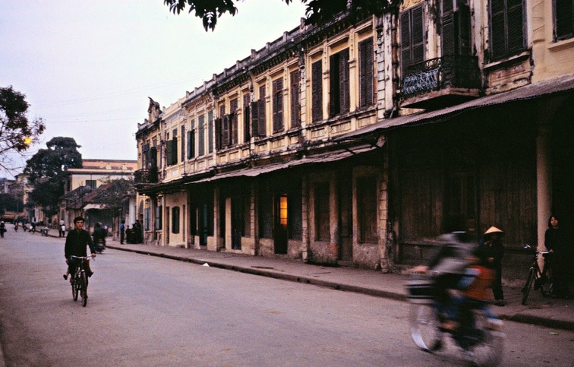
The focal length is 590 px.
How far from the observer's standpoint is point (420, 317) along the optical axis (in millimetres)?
7399

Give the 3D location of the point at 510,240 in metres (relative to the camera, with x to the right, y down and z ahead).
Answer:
(5.15, 1.31, 13.50)

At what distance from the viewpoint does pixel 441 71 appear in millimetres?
14214

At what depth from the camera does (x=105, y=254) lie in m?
30.9

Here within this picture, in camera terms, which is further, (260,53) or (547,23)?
(260,53)

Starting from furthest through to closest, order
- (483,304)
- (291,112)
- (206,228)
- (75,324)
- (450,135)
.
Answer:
(206,228)
(291,112)
(450,135)
(75,324)
(483,304)

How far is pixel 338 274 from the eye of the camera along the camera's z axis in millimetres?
17282

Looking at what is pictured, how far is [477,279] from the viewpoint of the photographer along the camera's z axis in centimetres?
649

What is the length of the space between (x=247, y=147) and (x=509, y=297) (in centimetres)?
1817

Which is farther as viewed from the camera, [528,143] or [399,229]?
[399,229]

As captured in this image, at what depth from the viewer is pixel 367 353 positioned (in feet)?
23.6

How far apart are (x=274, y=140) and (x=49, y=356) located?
741 inches

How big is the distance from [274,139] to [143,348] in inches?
725

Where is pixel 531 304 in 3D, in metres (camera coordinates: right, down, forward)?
(4.51, 2.23, 10.81)

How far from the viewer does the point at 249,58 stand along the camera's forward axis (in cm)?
2857

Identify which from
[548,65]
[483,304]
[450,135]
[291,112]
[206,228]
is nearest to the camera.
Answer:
[483,304]

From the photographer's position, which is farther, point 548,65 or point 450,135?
point 450,135

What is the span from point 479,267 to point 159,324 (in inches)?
207

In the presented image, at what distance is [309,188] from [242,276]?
575 centimetres

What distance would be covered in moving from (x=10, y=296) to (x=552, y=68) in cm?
1301

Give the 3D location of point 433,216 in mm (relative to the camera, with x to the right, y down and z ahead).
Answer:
(4034, 901, 16175)

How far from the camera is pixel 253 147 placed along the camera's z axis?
2750cm

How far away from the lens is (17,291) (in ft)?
46.8
